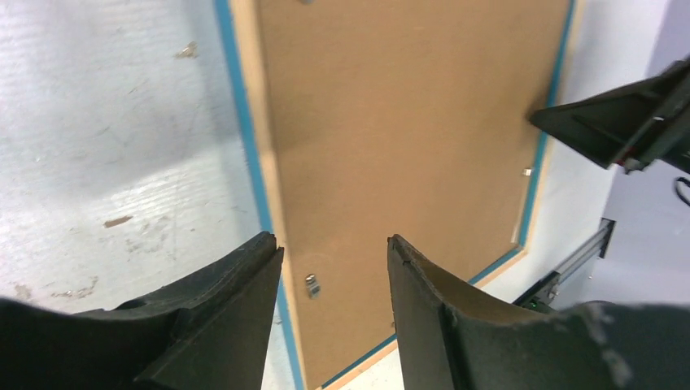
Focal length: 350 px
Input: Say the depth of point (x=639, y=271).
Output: Its depth is about 69.2cm.
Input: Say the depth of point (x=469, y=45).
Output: Its depth is about 25.4cm.
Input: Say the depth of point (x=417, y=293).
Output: Its depth is about 8.4cm.
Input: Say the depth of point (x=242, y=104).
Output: Its depth is about 18.4cm.
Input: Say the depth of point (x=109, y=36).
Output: Its depth is about 14.9cm.
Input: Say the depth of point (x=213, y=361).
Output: Its depth is about 7.6cm.
